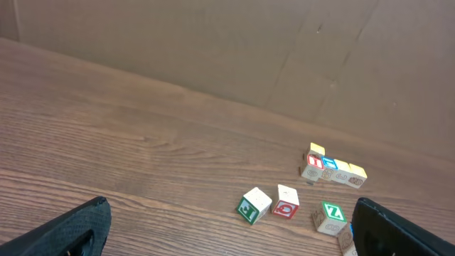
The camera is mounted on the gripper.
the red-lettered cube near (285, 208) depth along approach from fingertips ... 166 mm
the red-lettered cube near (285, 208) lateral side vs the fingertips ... right
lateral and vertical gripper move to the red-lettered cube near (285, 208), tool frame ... 79 mm right, then 167 mm down
